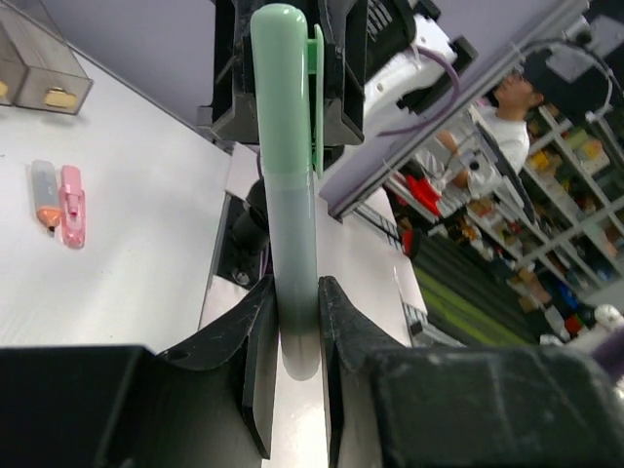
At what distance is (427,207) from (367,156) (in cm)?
75.6

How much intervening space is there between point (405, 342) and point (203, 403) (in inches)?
31.78

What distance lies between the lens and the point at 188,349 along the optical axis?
76 mm

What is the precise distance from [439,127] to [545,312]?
4509 mm

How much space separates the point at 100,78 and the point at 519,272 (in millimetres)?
4905

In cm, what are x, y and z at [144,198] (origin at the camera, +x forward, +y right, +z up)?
(55.1, -24.6, 6.0)

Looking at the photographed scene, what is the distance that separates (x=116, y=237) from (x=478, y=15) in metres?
0.704

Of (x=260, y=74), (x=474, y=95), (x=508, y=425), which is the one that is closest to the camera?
(x=508, y=425)

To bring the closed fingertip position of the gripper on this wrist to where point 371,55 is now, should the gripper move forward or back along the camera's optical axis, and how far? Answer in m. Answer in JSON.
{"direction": "forward", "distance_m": 0.117}

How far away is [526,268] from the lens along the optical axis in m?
4.543

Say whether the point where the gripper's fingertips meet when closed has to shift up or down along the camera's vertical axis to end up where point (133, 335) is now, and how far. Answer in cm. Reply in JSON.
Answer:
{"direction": "down", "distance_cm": 8.9}

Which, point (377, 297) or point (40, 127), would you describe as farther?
point (377, 297)

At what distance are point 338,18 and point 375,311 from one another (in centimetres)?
70.6

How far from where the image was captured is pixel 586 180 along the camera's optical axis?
3944 mm

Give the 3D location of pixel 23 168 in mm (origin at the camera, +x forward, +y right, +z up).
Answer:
(445, -343, 84)

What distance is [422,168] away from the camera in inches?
61.31

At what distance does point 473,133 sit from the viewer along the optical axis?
2.811 ft

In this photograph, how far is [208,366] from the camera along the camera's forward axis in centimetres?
6.2

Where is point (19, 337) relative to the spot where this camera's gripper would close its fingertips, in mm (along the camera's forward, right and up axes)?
(192, -261, -73)

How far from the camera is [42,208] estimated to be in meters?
0.420

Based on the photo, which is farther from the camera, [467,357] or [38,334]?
[38,334]

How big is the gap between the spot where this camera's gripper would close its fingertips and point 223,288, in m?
0.419

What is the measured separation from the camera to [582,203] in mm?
4146

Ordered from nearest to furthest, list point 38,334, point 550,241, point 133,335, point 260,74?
point 260,74, point 38,334, point 133,335, point 550,241

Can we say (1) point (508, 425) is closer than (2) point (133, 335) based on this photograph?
Yes

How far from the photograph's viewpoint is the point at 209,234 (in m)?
0.599

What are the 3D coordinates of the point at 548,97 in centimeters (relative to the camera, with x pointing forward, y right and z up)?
(75.5, 46.7, 28.5)
